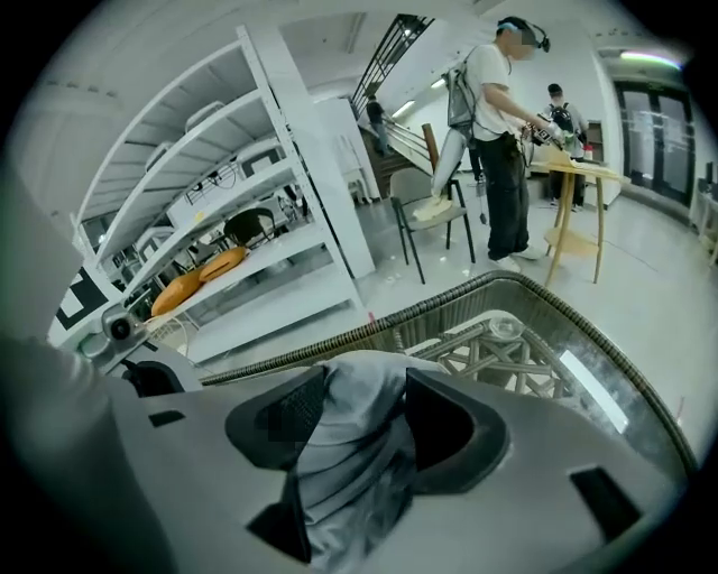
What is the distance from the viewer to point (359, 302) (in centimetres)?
119.5

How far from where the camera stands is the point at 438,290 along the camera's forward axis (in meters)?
1.124

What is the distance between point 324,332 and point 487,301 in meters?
1.137

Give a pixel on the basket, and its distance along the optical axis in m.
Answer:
(451,301), 0.182 m

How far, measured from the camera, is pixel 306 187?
2.489 ft

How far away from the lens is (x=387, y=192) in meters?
3.307

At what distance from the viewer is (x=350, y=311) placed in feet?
4.174

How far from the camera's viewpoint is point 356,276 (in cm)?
159.0

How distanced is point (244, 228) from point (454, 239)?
2.066 m

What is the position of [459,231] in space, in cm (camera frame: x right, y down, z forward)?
(106.8, -60.0, 163.9)

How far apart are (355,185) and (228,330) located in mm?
3293

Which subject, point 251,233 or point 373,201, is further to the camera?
point 373,201

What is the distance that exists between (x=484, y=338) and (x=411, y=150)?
4.883 m

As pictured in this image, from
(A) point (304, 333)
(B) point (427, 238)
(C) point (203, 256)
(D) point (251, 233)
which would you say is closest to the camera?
(A) point (304, 333)

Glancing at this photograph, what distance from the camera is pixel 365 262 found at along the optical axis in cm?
154.5

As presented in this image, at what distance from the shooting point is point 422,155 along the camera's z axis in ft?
10.462

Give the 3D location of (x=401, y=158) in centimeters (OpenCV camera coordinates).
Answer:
(100.3, -319.4, 357.2)

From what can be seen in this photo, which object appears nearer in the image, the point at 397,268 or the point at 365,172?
the point at 397,268
